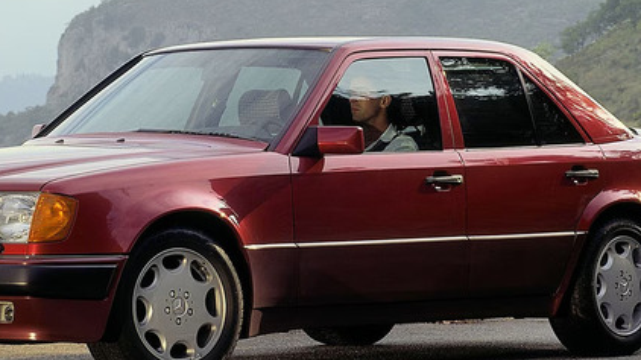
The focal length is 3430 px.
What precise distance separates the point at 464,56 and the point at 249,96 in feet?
6.31

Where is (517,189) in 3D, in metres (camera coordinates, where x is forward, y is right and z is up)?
(18.07, 1.03, -0.05)

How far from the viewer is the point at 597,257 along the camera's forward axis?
1875 centimetres

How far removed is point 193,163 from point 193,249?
0.48 meters

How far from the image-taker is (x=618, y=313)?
1908 centimetres

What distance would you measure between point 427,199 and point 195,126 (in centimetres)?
123

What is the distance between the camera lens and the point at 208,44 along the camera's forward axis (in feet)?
59.0

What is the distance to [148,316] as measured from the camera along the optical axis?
1493 cm

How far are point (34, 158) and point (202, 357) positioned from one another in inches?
52.4

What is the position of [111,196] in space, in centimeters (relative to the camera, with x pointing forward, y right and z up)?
(1474, -90, -7)

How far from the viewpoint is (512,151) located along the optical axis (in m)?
18.3

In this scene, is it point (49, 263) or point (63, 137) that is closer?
point (49, 263)

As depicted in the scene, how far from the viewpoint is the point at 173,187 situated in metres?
15.1

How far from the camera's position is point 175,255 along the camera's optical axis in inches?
599

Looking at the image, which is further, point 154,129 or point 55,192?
point 154,129

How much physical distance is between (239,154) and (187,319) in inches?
43.4

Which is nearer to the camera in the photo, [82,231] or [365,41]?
[82,231]

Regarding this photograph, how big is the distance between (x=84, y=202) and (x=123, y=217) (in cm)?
20

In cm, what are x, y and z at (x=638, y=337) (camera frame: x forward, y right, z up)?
(1915, 177, -88)

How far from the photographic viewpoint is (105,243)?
577 inches

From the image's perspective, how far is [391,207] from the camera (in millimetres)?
16906
